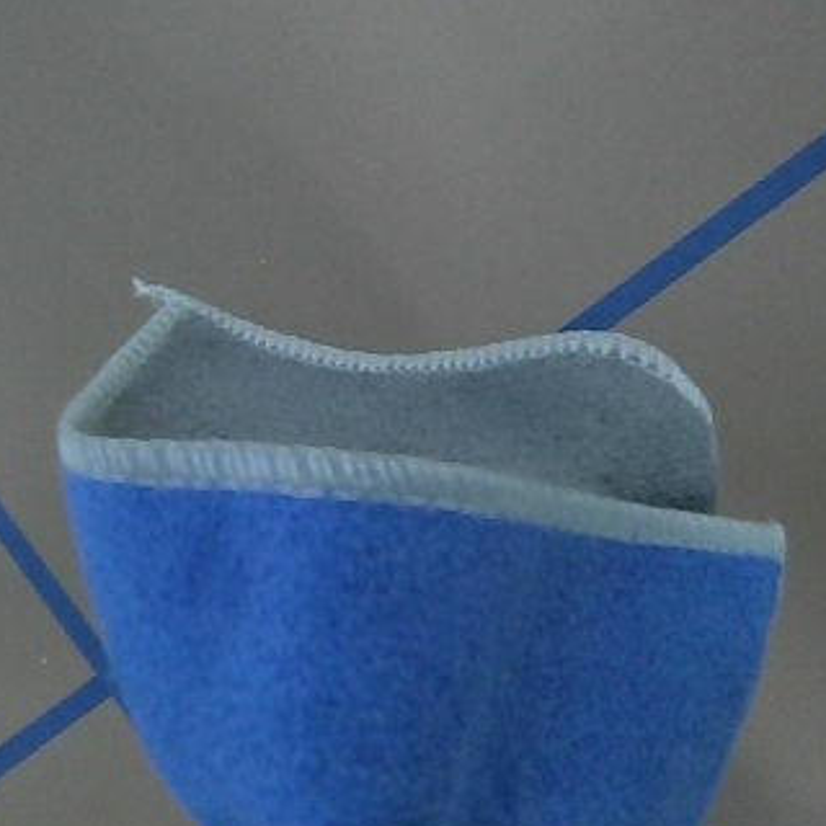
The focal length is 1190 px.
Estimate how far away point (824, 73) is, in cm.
38.1
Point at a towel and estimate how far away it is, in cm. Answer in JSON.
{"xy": [311, 641], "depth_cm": 15.7}
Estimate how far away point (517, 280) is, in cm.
41.1
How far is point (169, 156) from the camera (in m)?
0.44
